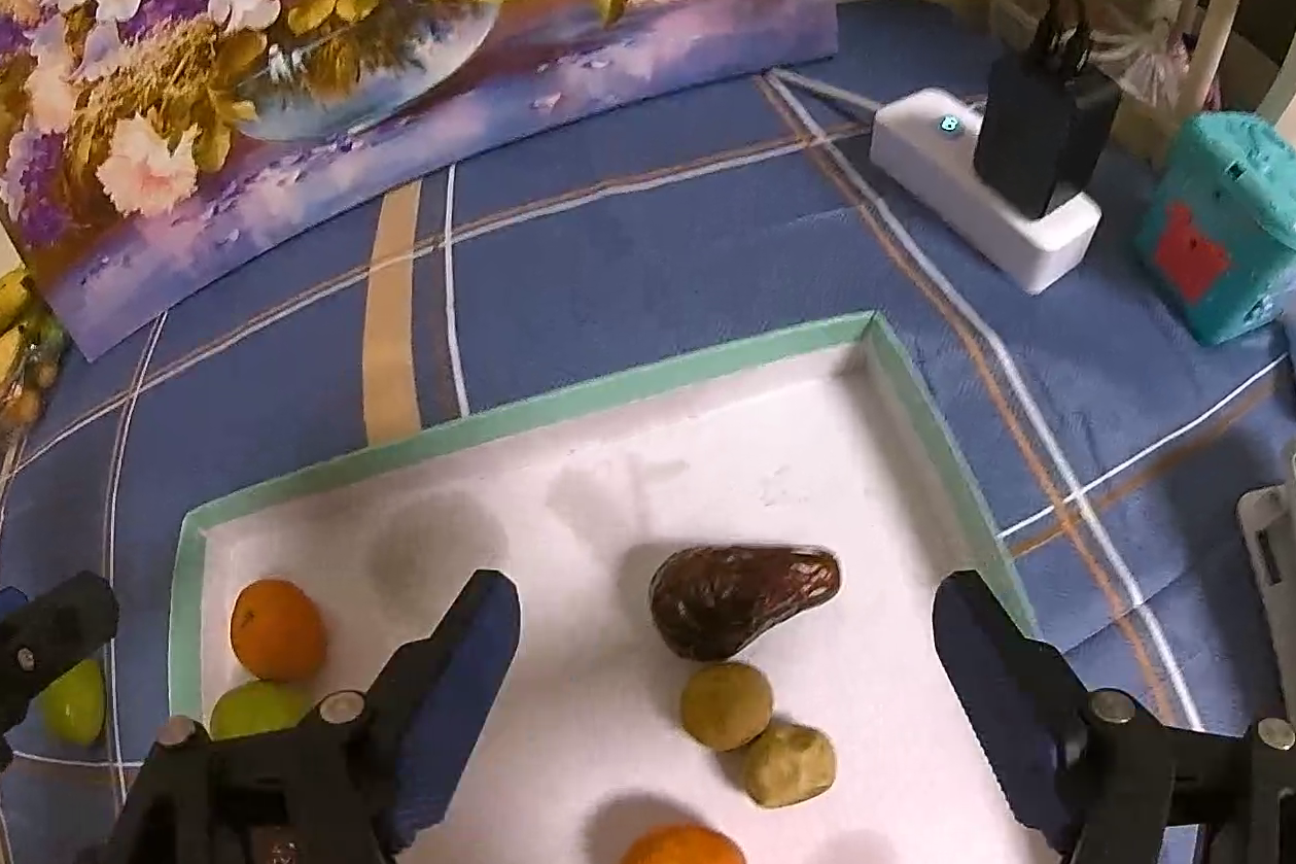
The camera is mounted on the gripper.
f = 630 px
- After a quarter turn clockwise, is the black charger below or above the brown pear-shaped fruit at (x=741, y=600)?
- below
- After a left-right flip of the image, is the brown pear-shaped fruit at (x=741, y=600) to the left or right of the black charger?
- right
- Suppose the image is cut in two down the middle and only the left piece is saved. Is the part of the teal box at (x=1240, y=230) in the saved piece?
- no
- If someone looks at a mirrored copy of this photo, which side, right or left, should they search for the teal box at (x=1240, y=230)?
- left
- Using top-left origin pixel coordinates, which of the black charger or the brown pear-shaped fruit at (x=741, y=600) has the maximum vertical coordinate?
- the brown pear-shaped fruit
